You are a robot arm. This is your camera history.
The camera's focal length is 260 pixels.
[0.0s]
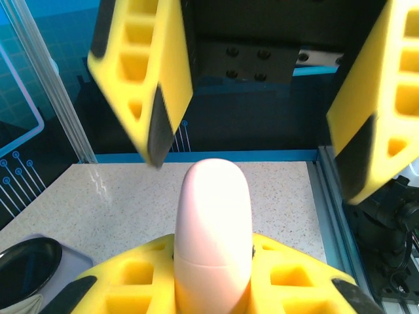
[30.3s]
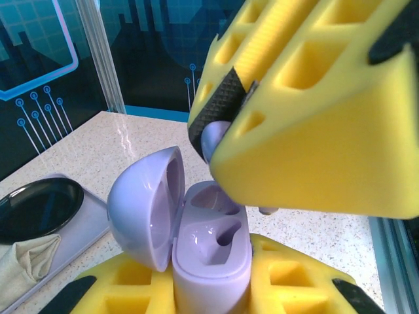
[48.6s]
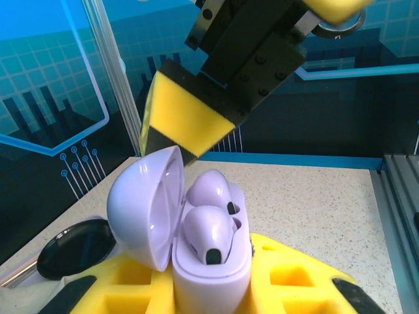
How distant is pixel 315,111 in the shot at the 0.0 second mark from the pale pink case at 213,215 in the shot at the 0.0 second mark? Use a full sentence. The segment joining the pale pink case at 213,215 in the shot at the 0.0 second mark and pixel 315,111 in the shot at the 0.0 second mark has a length of 25.7 inches.
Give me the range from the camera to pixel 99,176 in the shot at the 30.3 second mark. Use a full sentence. The picture puts pixel 99,176 in the shot at the 30.3 second mark at a depth of 20.8 inches.
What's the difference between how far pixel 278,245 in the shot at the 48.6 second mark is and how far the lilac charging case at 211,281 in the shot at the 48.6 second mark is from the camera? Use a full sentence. How much farther pixel 278,245 in the shot at the 48.6 second mark is than the lilac charging case at 211,281 in the shot at the 48.6 second mark from the camera: 0.9 inches.
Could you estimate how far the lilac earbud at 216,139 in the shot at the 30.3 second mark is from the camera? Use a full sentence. Measured from the camera, the lilac earbud at 216,139 in the shot at the 30.3 second mark is 2.4 inches away.
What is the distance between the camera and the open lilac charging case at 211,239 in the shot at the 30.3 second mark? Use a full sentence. The depth of the open lilac charging case at 211,239 in the shot at the 30.3 second mark is 3.0 inches.
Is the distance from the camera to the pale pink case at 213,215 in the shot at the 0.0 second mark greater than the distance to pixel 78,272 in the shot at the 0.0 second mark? no
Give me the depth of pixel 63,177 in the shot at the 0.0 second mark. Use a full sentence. The camera sees pixel 63,177 in the shot at the 0.0 second mark at a depth of 29.5 inches.
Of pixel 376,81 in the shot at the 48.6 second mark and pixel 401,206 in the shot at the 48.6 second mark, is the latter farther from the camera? no
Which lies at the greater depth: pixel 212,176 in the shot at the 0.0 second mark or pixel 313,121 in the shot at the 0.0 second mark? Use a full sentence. Looking at pixel 212,176 in the shot at the 0.0 second mark and pixel 313,121 in the shot at the 0.0 second mark, the one further back is pixel 313,121 in the shot at the 0.0 second mark.
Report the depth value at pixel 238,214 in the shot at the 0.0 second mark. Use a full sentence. Seen from the camera, pixel 238,214 in the shot at the 0.0 second mark lies at a depth of 2.4 inches.
